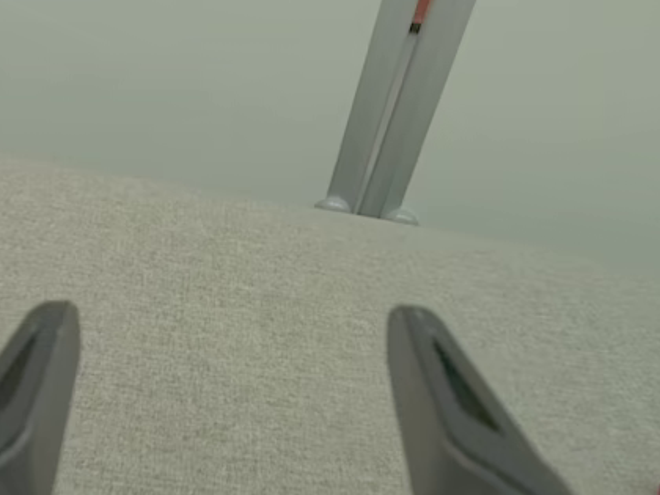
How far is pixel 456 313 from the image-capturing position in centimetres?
36.6

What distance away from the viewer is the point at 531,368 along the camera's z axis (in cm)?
33.8

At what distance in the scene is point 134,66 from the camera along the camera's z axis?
684mm

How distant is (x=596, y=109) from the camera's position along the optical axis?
2.501ft

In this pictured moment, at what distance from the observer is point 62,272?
1.012ft

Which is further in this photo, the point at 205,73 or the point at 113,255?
the point at 205,73

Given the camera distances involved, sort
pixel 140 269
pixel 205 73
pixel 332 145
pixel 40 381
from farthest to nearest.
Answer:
pixel 332 145 > pixel 205 73 > pixel 140 269 > pixel 40 381

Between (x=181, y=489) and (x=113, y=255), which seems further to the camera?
(x=113, y=255)

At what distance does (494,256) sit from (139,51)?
39.3 centimetres

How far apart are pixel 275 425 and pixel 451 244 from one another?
0.216 metres

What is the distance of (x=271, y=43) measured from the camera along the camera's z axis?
2.271 feet

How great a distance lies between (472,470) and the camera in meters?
0.078

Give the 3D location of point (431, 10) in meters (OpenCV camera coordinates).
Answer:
(0.086, -0.206, 0.702)

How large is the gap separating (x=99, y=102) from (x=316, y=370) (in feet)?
1.596

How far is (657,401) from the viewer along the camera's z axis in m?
0.340

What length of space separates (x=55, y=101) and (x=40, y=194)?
0.348 meters

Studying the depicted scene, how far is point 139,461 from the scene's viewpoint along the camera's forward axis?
0.757ft

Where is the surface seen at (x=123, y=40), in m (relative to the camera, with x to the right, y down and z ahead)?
(-0.182, -0.185, 0.670)

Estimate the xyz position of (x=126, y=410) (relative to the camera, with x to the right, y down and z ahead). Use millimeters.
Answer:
(-68, 55, 248)

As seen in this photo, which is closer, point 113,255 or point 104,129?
point 113,255

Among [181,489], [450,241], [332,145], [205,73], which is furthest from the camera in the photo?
[332,145]

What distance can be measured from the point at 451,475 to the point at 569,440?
236 mm

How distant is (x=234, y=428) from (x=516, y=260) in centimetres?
24.2
